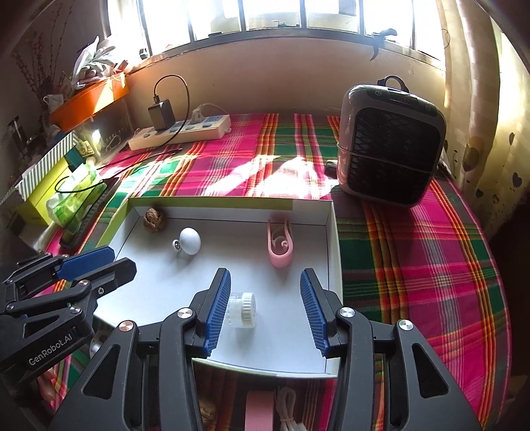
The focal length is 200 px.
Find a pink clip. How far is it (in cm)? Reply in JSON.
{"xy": [280, 243], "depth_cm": 17.7}
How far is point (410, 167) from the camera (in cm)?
16.1
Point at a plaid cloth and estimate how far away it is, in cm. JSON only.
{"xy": [422, 264], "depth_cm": 16.1}
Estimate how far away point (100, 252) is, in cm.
13.0
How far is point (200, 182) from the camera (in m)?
0.271
